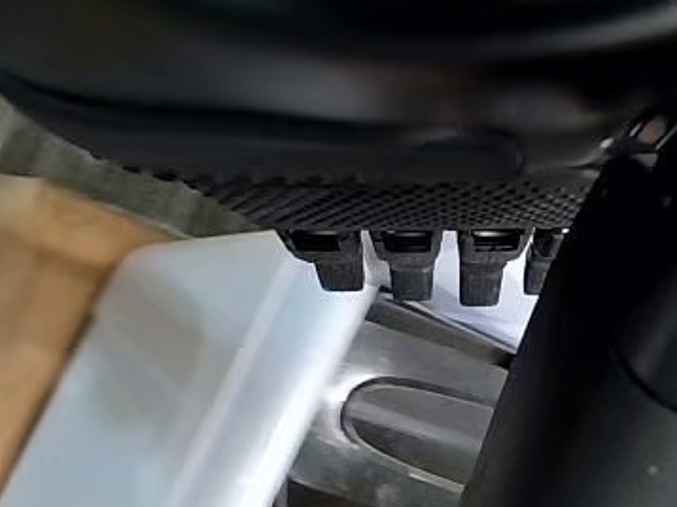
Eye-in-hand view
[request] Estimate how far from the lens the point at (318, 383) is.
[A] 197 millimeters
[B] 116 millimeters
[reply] A
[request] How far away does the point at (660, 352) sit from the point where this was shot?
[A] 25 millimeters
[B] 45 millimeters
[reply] B
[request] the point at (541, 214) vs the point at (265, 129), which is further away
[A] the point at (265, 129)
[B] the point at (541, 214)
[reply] B
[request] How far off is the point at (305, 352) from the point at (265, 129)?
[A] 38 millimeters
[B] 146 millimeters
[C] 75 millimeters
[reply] B
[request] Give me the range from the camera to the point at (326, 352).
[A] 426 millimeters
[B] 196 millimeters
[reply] B
